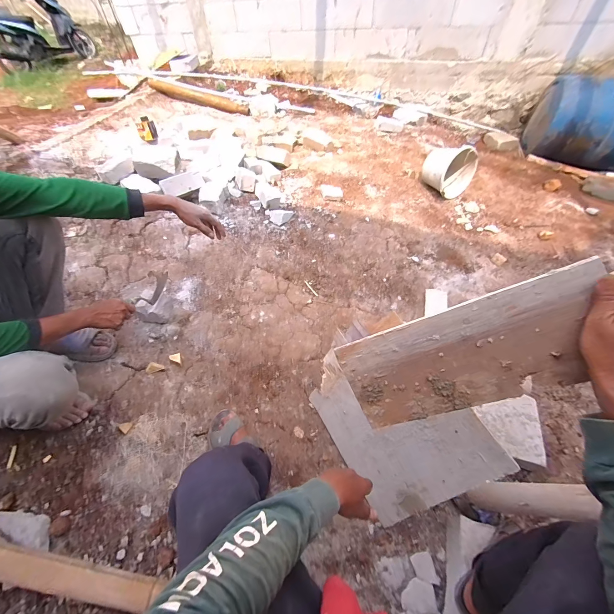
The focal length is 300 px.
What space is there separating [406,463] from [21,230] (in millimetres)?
1104

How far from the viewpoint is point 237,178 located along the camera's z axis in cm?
168.6

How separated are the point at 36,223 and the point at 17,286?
0.190m

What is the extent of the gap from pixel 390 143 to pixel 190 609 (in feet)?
8.418

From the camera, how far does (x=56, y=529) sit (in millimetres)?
737

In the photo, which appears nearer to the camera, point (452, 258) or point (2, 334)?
point (2, 334)

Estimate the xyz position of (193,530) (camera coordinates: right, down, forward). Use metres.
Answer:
(-0.139, 0.273, 0.367)

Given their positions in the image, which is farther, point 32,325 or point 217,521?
point 32,325

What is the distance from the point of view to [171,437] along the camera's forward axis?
2.859 feet

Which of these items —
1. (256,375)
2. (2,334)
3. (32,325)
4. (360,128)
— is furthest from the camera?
(360,128)

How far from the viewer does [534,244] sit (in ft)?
5.418

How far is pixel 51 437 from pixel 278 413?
651 mm

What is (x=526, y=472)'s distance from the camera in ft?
2.895

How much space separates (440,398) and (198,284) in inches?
41.97

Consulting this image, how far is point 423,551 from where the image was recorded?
75.6 cm

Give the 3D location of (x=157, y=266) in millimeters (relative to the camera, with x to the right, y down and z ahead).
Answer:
(-637, -171, 1277)

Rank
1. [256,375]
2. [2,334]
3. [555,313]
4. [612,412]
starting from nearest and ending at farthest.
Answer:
1. [612,412]
2. [555,313]
3. [2,334]
4. [256,375]

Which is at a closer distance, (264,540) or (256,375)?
(264,540)

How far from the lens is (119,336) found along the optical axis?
1.085 meters

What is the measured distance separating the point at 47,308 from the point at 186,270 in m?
0.494

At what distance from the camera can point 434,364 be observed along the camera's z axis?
412mm

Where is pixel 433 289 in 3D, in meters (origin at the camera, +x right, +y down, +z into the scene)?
(0.542, -0.075, 1.287)

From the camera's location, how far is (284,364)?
1.037 m
